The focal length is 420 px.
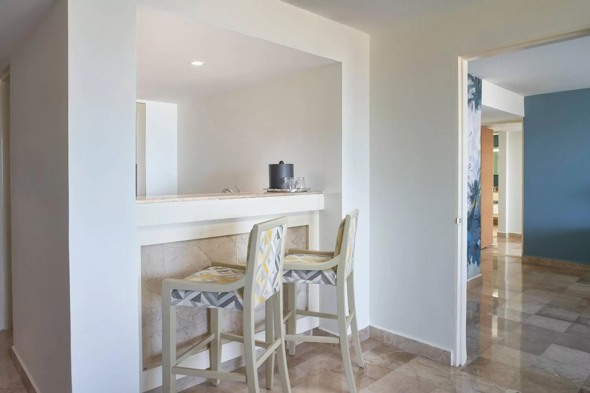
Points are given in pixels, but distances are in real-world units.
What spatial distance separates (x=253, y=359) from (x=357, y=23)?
7.62ft

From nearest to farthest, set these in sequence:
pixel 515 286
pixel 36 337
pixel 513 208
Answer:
pixel 36 337 < pixel 515 286 < pixel 513 208

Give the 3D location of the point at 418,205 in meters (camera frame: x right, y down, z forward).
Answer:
(0.88, 0.07, 2.96)

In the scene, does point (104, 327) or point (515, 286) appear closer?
point (104, 327)

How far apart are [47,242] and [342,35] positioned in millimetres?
2308

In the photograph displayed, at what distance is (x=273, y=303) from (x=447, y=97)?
1.75 metres

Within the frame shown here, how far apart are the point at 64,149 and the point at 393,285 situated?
2.34 meters

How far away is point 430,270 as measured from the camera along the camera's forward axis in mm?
2910

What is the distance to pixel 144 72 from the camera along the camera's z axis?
11.1 ft

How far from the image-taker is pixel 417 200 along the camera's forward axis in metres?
2.96

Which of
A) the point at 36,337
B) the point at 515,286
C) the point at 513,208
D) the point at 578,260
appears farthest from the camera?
the point at 513,208

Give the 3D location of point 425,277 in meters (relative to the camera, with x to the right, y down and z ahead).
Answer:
(0.92, 0.57, 2.93)

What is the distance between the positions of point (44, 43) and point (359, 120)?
6.75ft

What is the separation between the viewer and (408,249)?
303 centimetres

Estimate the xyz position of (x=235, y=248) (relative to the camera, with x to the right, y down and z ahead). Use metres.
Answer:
(-0.39, 0.34, 2.73)

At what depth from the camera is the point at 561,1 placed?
226cm

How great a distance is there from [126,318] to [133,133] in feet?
2.97

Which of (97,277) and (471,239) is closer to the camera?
(97,277)

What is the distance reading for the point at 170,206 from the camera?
2221 mm

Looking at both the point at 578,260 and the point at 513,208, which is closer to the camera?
the point at 578,260

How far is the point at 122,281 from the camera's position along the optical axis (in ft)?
6.60

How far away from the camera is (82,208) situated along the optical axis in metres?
1.88

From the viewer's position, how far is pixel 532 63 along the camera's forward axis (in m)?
4.19
